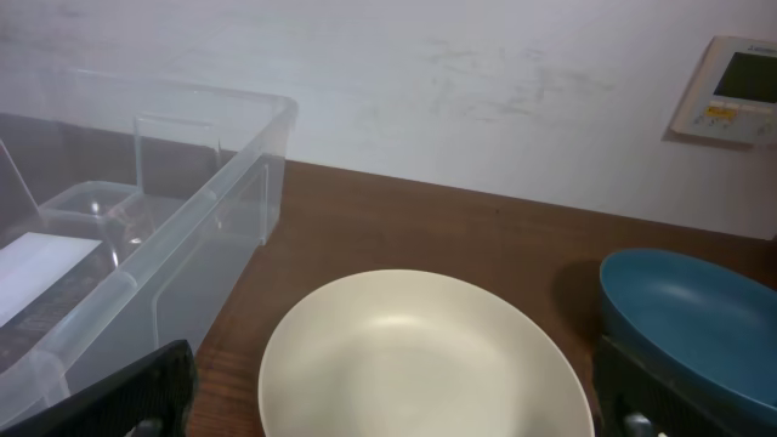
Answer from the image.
Input: Report fingertip-to-blue bowl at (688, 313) range.
Output: around 44.1 cm
